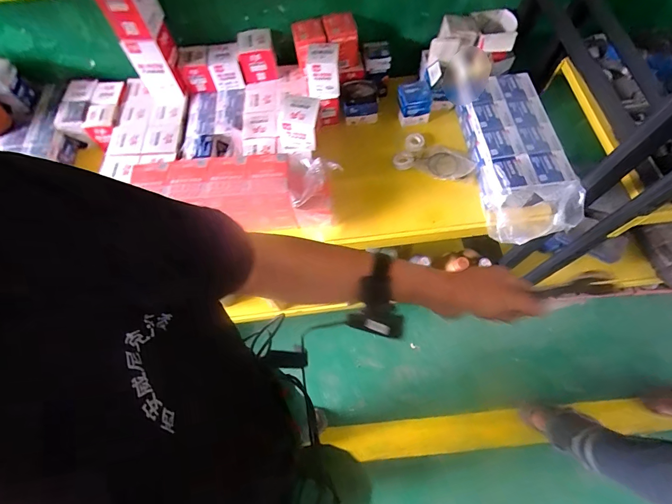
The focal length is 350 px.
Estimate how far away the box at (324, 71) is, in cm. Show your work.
Edge pixels: (321, 43), (323, 100)
Actual size ≈ 14.2 cm
Size in the image = √((323 − 321)² + (100 − 43)²) = 57 px
Depth = focal length × actual size ÷ size in the image = 350 × 14.2 ÷ 57 = 87.2 cm
